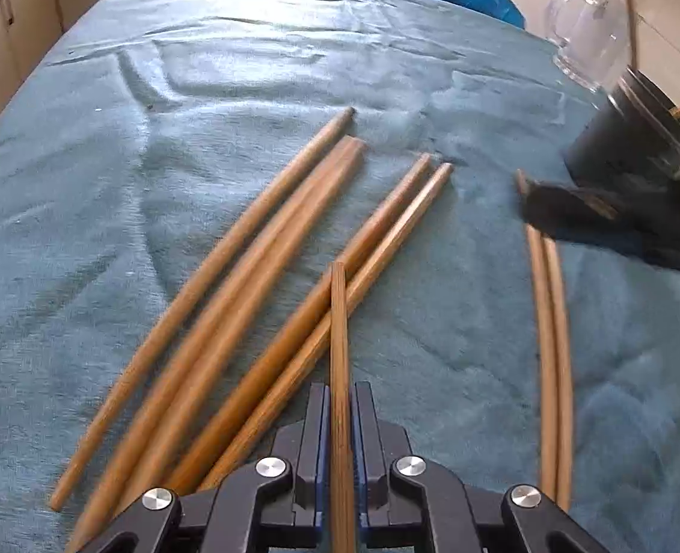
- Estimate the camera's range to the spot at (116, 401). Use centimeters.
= 10.7
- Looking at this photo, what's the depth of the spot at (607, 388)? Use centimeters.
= 15.3
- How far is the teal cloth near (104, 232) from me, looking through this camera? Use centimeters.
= 13.9
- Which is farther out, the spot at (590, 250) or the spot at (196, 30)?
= spot at (196, 30)
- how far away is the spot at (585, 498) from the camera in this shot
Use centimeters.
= 12.1
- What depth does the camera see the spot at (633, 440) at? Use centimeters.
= 14.0
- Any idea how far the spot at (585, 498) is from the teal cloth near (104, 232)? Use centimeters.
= 25.2
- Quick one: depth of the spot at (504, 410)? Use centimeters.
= 13.7
